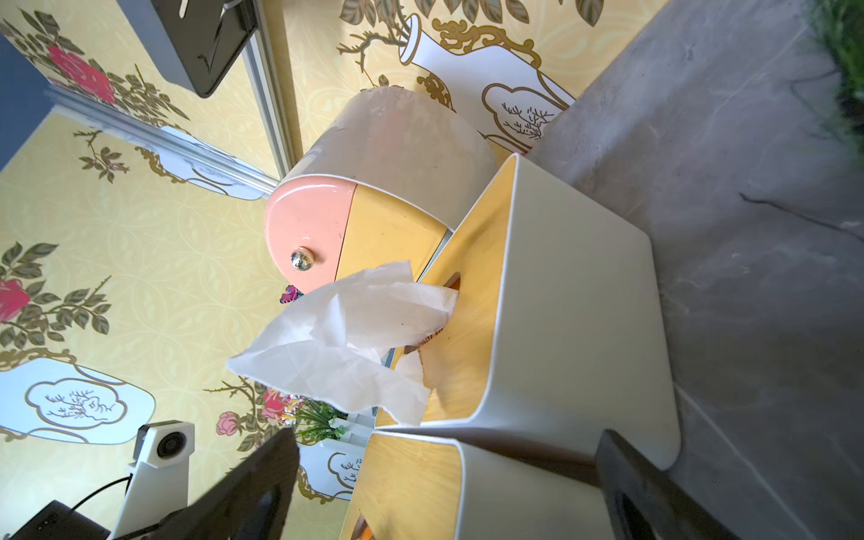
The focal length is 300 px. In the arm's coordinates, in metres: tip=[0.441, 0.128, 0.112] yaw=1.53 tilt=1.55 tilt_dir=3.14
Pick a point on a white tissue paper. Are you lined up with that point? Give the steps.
White tissue paper: at (316, 353)
Where the gripper would land if lowered vertically: (673, 528)
Gap right in the image ~ -0.034 m
Gap up in the image ~ 0.044 m
Image right, in the arm's axes = (cos(yaw), sin(yaw)) = (cos(1.53), sin(1.53)) = (0.041, 0.999)
Image up, in the arm's axes = (-sin(yaw), cos(yaw)) = (-0.999, 0.041)
Move = gap right * image right + gap up * image up = -0.034 * (0.041, 0.999) + 0.044 * (-0.999, 0.041) = (-0.045, -0.032) m
New position = tip + move = (0.441, 0.128) + (-0.045, -0.032) = (0.396, 0.096) m
Length of the move = sqrt((-0.045)**2 + (-0.032)**2) = 0.055 m
Lined up (within 0.02 m)? 0.055 >= 0.02, so no
